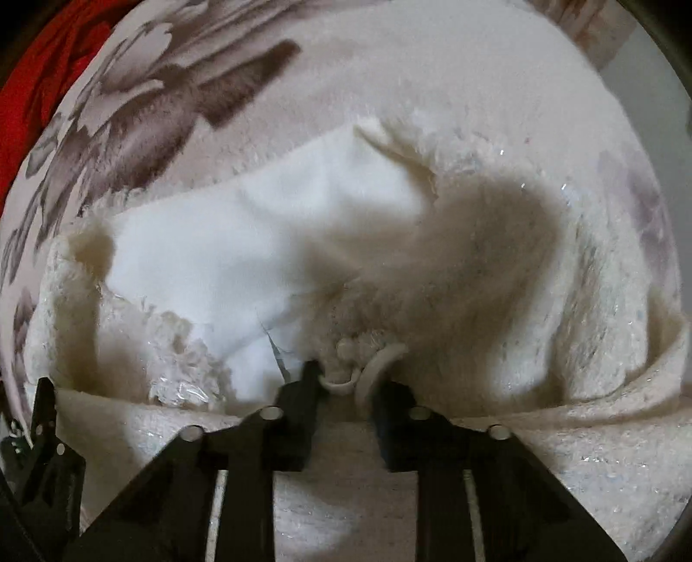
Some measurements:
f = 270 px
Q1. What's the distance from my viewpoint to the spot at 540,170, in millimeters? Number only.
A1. 78

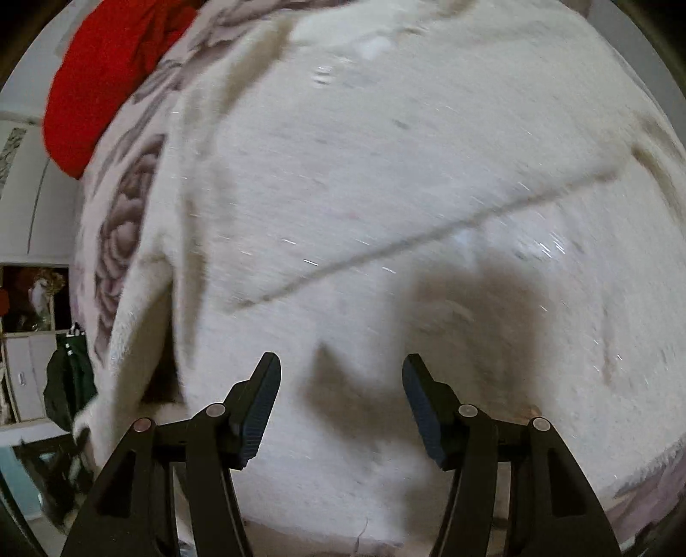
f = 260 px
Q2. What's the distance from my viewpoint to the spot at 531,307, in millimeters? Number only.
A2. 104

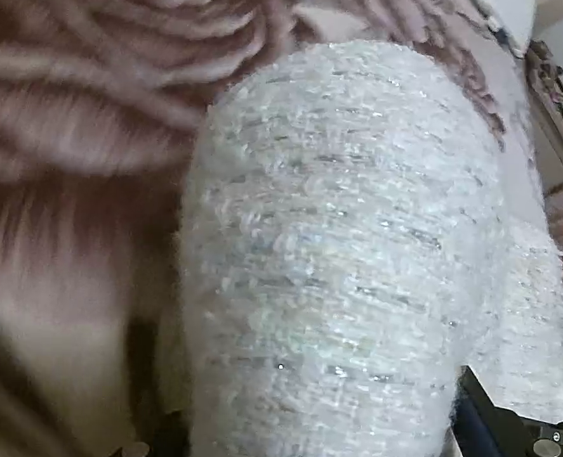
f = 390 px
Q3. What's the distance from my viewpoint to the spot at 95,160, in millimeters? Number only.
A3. 196

